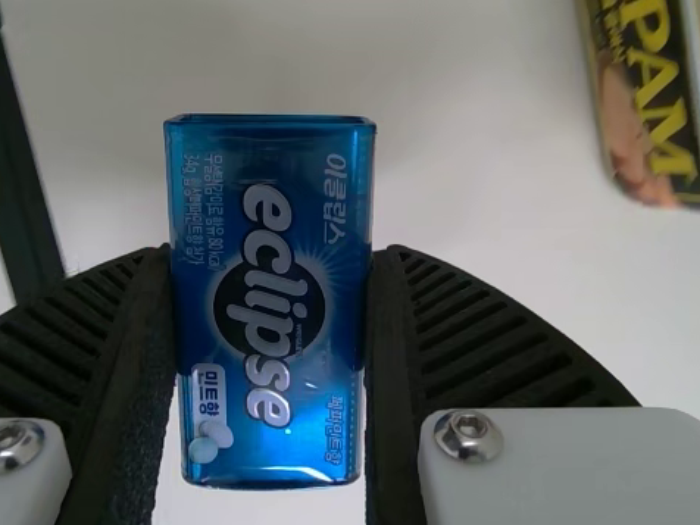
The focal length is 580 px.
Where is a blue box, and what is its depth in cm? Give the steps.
Position in the image: (269, 190)
Edges: (269, 116), (269, 487)
Apparent size = 487 - 116 = 371 px
Physical size ~ 7.1 cm
Depth = focal length * physical size / apparent size = 580 * 7.1 / 371 = 11.1 cm
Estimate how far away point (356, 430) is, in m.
0.112
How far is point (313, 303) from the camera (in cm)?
10.7
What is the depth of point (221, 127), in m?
0.101
